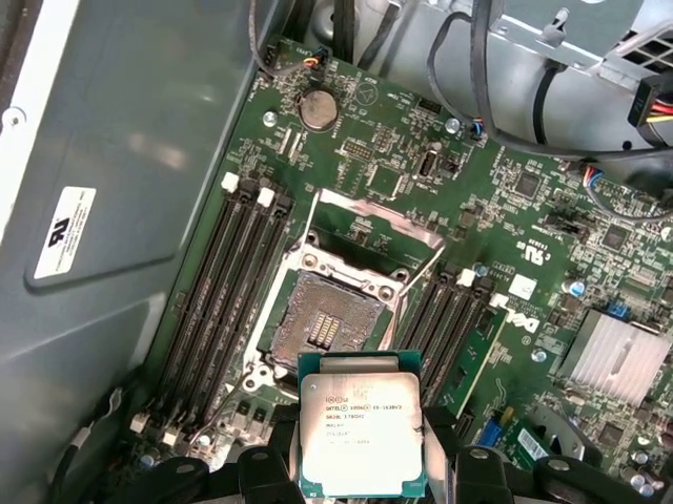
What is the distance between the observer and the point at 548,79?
0.227 meters

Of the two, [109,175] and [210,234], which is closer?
[109,175]

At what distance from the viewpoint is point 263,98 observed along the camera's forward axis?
0.751 feet

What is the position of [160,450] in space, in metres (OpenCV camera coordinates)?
(-0.108, 0.119, 0.253)

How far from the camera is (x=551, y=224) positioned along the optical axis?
0.760ft

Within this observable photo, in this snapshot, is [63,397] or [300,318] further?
[300,318]

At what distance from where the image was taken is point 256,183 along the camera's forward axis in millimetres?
231

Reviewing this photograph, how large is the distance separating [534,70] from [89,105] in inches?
8.83

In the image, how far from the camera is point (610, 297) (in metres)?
0.236

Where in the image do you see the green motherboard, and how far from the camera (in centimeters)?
(505, 201), 23.2 centimeters

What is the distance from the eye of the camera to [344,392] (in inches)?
5.58

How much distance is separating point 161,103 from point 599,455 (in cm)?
23.2

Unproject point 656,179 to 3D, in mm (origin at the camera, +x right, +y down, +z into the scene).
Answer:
(186, -45, 238)

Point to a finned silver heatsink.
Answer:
(615, 362)

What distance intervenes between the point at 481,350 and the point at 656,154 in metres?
0.133

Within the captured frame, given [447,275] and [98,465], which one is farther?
[98,465]

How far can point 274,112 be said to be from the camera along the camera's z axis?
23.0 centimetres

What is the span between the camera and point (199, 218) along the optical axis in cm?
23.8

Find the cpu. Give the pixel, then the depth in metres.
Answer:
[360, 425], 0.141 metres

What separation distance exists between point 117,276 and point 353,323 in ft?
0.406
